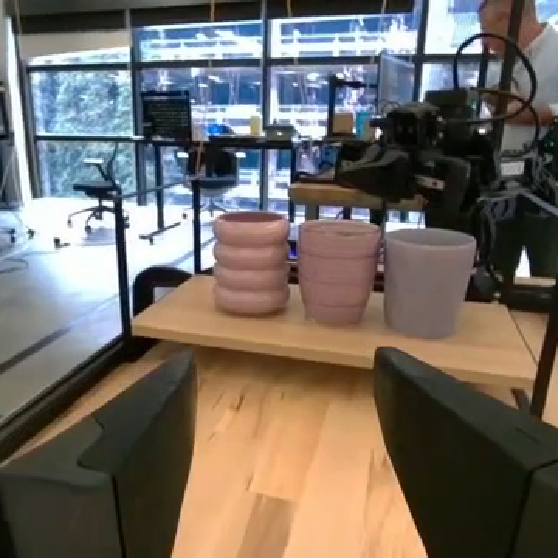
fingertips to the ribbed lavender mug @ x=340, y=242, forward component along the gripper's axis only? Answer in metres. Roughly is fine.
0.39 m
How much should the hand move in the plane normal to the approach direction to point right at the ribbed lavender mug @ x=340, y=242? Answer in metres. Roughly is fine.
0.09 m right / 0.08 m down
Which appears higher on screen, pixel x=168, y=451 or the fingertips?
the fingertips
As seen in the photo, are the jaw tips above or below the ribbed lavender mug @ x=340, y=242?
below
